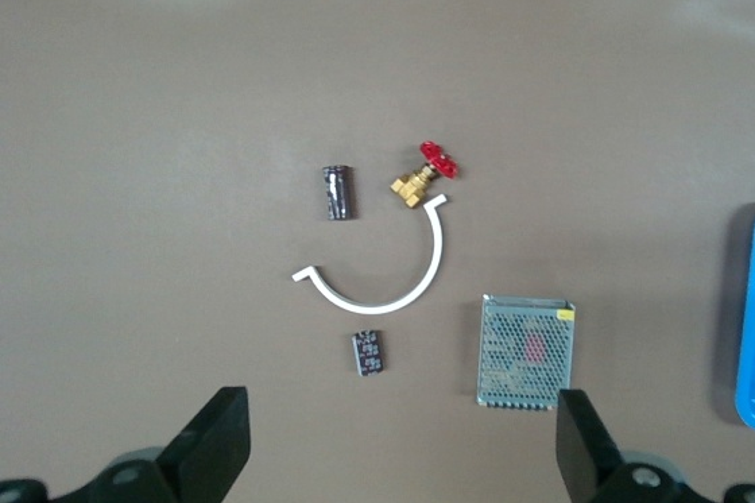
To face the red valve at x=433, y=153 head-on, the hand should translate 7mm to the right and 100mm up.
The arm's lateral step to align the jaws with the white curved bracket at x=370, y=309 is 66mm to the left.
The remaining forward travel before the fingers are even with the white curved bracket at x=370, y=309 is 431mm.
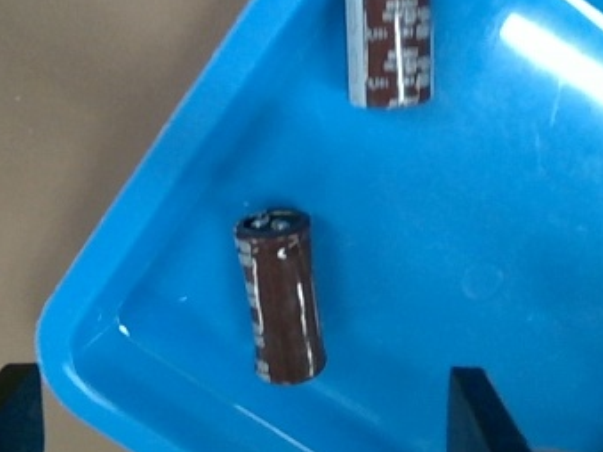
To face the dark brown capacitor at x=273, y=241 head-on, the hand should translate 5mm to the right and 20mm up.
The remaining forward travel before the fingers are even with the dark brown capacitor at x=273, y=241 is 84mm.
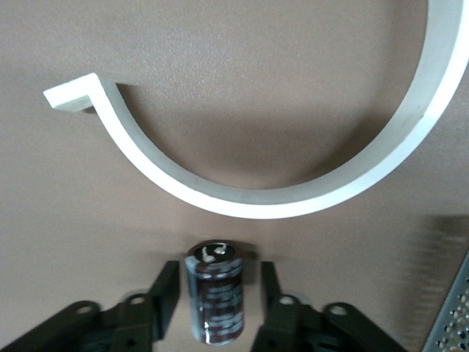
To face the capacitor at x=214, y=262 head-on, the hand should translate 1mm to the left and 24mm up.
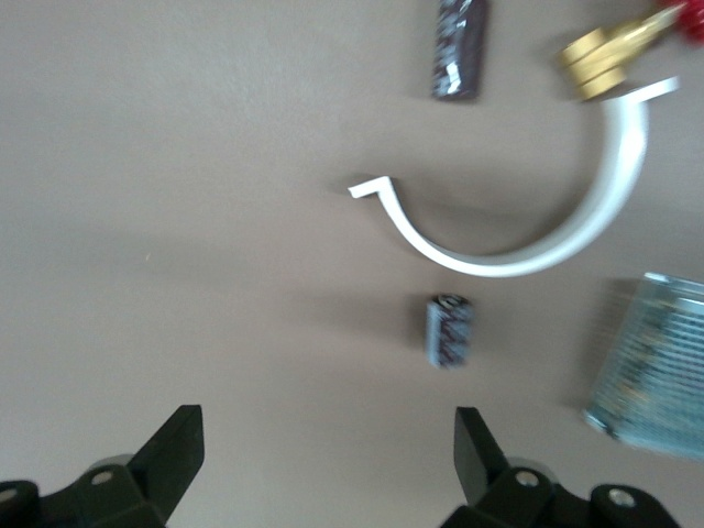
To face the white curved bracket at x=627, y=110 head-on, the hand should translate 174mm to the right and 149mm up.
